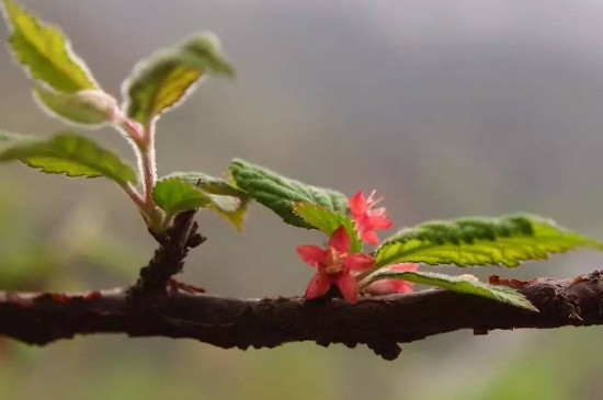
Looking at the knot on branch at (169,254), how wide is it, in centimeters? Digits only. 0.6
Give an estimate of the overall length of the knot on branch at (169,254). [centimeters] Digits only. 1.4
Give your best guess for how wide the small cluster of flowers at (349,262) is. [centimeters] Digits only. 1.6
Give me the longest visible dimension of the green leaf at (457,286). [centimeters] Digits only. 2.1
